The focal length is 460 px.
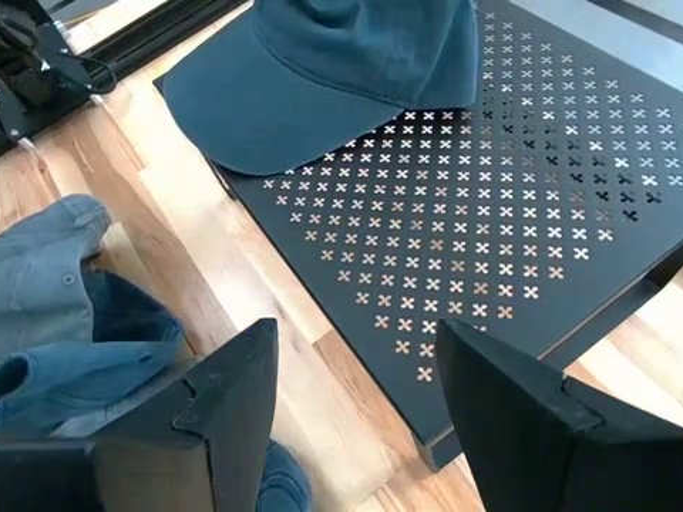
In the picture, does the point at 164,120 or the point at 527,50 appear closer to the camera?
the point at 527,50

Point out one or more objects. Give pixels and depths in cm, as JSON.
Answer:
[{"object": "dark cap", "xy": [326, 71], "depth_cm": 26.1}, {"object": "stand", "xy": [525, 187], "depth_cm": 24.8}]

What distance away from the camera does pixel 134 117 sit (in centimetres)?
57.3

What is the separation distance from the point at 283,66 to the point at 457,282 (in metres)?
0.155

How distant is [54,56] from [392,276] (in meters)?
0.617

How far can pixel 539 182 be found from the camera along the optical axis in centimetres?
24.7

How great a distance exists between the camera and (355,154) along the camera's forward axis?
0.279 metres

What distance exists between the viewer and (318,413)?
364 millimetres

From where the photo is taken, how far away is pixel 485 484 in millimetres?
84

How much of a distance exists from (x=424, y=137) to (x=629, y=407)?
230 mm

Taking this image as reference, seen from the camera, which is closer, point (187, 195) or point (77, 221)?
point (77, 221)

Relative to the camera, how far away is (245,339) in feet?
0.300

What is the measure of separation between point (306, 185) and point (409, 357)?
11.9 centimetres

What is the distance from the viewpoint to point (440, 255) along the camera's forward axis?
23.9cm

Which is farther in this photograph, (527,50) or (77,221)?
(77,221)

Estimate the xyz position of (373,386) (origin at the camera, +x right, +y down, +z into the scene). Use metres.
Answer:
(0.025, 0.104, 0.368)

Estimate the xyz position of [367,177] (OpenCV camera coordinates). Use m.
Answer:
(0.015, -0.046, 0.270)

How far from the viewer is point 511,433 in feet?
0.244
